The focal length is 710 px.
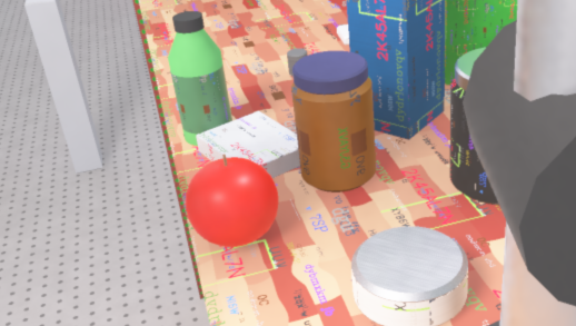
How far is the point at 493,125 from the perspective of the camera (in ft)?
1.025

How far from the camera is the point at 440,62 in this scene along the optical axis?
73.9 cm

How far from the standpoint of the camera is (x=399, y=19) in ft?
2.186

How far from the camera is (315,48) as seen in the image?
38.35 inches

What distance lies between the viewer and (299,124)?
637 millimetres

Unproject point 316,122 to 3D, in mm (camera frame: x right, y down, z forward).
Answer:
(25, -35, 620)

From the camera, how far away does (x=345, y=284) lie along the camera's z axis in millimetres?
547

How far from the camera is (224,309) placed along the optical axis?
0.539 metres

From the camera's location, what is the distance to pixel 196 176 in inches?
23.12

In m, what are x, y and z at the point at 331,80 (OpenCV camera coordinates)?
(0.037, -0.070, 0.599)

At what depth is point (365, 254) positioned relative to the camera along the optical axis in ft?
1.707
